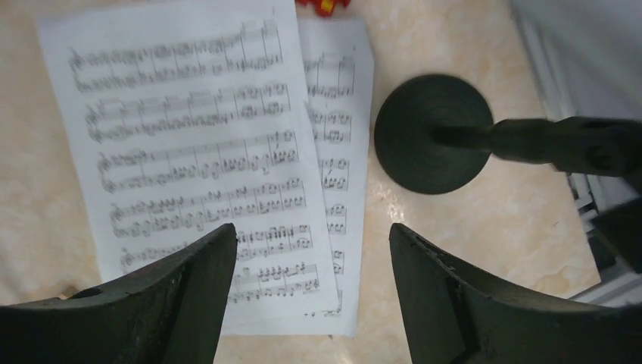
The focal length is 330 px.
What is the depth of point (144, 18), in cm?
27.0
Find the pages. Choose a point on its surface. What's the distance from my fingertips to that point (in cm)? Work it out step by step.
Where the fingertips would meet: pixel (312, 229), depth ≈ 14.9 cm
Pages: pixel (189, 152), depth ≈ 29.0 cm
Forward = object depth − fingertip depth = 29.0 − 14.9 = 14.1 cm
Right of the fingertips ≈ -11.3 cm
Down from the fingertips ≈ -4.9 cm
Distance = √(forward² + right² + down²) = √(14.1² + (-11.3)² + (-4.9)²) = 18.7 cm
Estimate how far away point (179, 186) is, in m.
0.294
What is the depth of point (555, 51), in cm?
30.3
